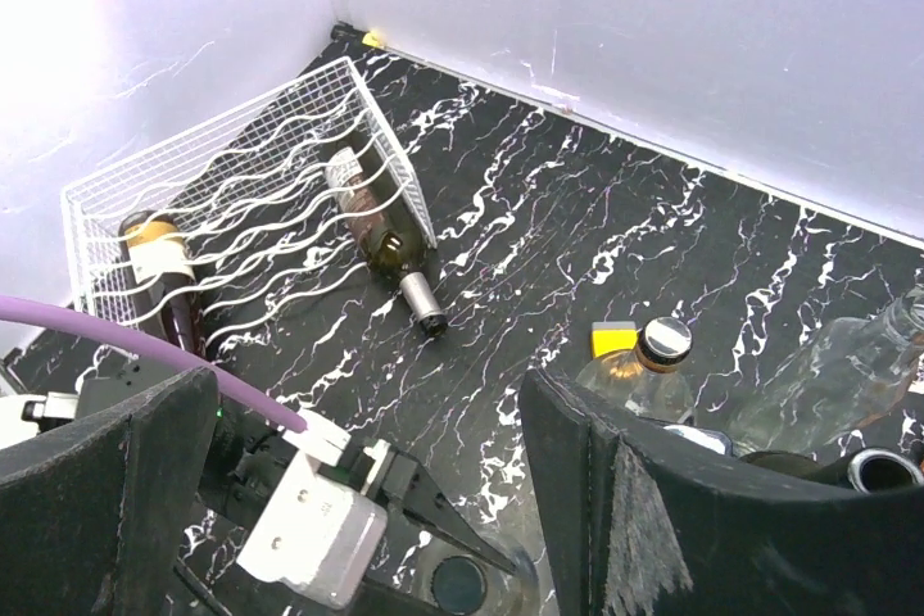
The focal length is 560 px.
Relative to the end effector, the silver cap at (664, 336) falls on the right.
